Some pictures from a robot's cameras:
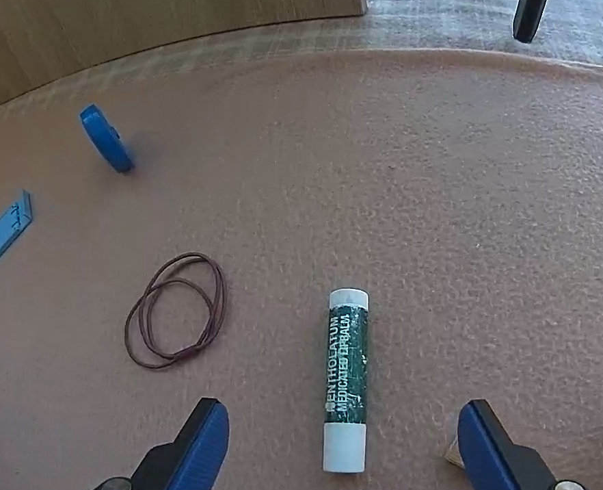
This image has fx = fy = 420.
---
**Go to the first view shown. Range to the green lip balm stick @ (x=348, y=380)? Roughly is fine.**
147 millimetres

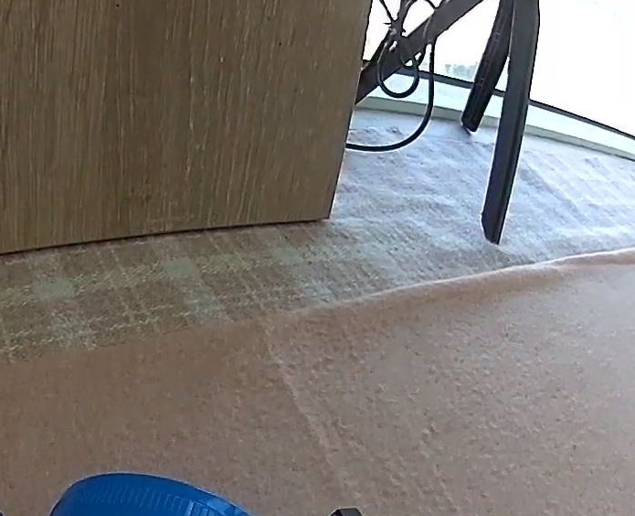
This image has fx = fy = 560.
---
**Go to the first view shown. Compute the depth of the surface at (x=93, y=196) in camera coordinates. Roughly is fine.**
263 millimetres

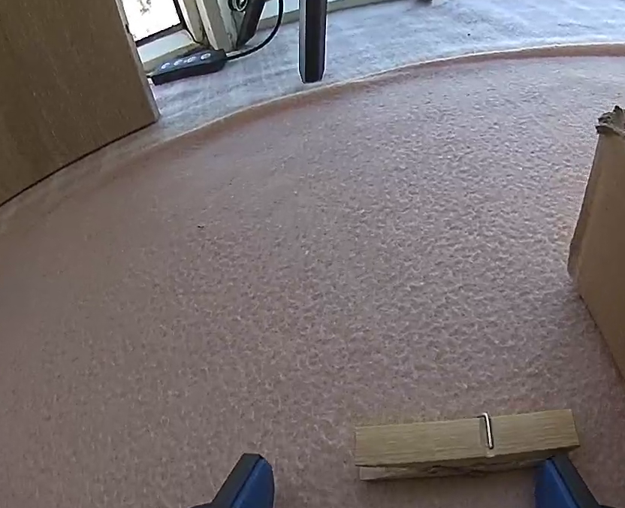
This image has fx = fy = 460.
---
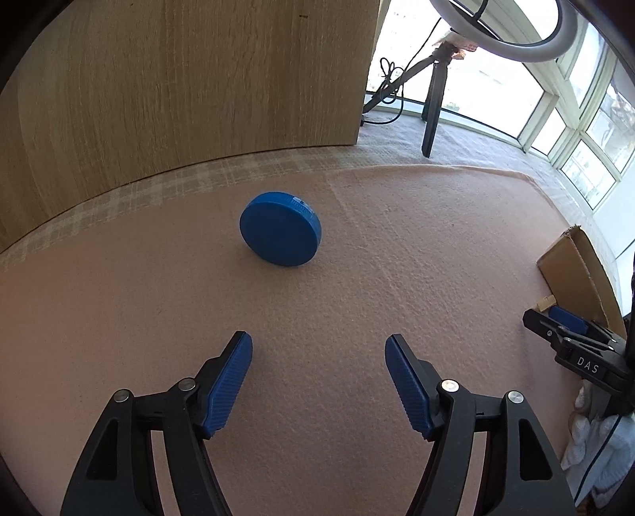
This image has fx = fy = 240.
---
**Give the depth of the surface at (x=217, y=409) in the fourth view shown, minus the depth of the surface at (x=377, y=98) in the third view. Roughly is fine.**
-188 millimetres

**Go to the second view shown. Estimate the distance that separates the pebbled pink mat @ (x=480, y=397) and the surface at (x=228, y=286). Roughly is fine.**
106 millimetres

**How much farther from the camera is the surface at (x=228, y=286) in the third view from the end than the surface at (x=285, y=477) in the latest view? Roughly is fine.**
116 millimetres

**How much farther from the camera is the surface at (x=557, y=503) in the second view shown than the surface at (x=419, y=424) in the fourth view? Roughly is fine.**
117 millimetres

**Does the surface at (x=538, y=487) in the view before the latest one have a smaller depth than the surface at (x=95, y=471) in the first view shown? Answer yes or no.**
Yes

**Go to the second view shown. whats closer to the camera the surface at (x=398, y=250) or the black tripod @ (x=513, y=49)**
The surface at (x=398, y=250)

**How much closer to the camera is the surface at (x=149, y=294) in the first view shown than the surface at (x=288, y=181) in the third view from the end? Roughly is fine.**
33 millimetres

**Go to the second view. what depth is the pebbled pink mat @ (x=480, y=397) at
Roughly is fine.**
208 millimetres

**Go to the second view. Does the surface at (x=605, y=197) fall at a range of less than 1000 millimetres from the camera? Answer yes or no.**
Yes

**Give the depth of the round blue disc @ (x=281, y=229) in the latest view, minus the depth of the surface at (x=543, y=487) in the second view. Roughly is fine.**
-49 millimetres

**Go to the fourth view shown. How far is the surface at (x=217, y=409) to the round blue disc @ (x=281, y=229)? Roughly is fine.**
98 millimetres

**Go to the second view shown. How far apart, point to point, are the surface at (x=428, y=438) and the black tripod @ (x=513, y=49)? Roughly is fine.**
245 millimetres

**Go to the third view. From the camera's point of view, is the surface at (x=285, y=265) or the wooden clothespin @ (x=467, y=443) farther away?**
The surface at (x=285, y=265)

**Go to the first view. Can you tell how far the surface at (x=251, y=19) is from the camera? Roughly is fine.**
300 millimetres

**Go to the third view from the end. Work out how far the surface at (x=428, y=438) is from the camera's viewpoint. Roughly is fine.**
182 millimetres

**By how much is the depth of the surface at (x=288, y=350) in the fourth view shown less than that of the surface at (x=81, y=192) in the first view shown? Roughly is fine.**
138 millimetres

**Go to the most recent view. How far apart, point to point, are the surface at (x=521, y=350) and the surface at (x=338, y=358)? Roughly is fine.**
176 millimetres

